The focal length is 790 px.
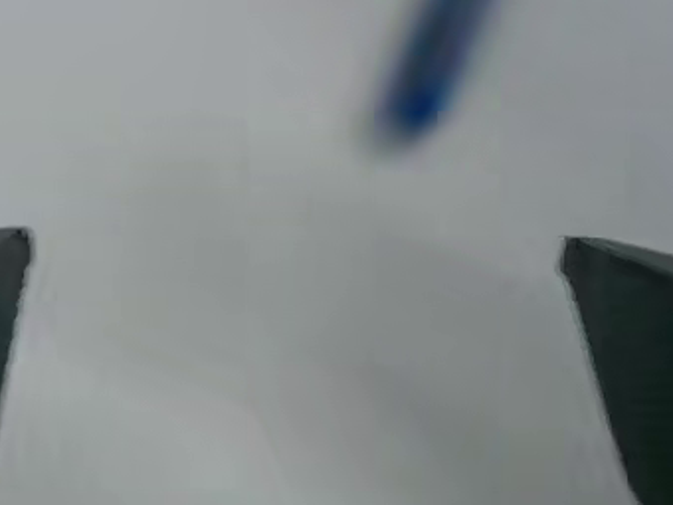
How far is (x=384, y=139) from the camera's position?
19.1cm

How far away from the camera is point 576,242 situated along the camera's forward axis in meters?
0.105

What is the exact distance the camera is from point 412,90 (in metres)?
0.201

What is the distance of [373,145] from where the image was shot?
19.0 centimetres

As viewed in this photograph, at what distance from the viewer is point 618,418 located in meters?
0.094

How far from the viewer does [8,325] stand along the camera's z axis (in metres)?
0.092

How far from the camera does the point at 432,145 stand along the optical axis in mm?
192

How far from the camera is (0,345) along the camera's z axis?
0.289ft

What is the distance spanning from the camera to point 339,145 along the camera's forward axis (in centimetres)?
18.9
